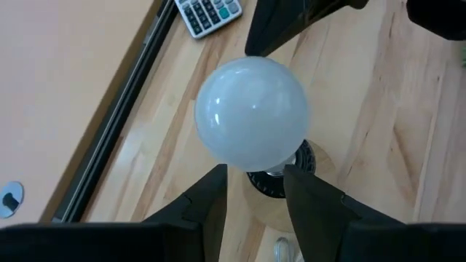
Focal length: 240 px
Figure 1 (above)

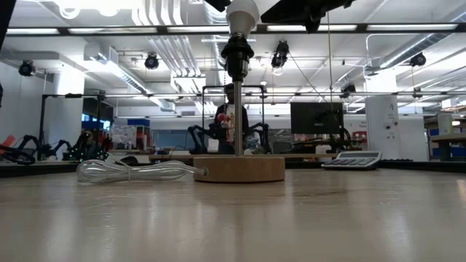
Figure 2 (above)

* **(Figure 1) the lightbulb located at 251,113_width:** 5.2 centimetres
